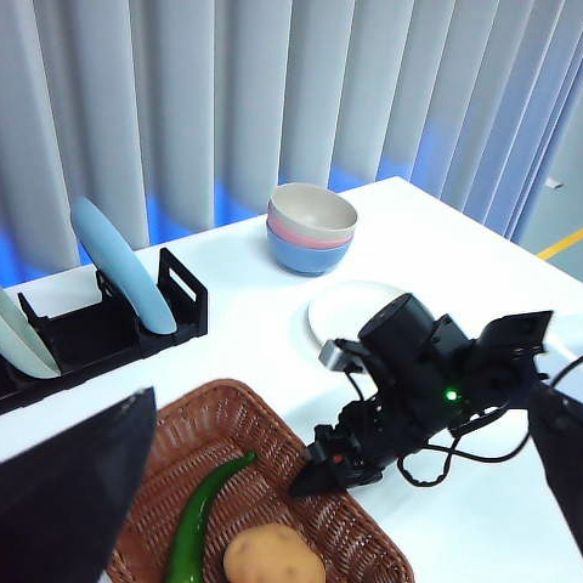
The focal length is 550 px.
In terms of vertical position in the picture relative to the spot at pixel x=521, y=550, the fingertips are further up.
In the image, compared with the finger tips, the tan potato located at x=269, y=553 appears lower.
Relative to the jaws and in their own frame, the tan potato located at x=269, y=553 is 6.4 centimeters left, 30.0 centimeters down and 24.7 centimeters forward.
